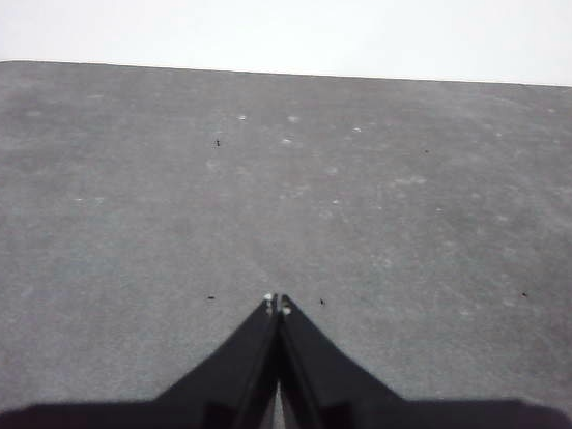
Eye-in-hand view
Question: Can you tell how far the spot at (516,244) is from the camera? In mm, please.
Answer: Roughly 398 mm.

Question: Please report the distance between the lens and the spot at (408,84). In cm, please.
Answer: Roughly 77.9 cm.

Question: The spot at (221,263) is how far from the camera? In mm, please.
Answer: Roughly 341 mm.

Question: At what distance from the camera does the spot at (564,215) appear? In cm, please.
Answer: Roughly 44.8 cm.

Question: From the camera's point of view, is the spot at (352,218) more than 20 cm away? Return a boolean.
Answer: True

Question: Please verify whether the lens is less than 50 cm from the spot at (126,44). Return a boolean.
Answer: False

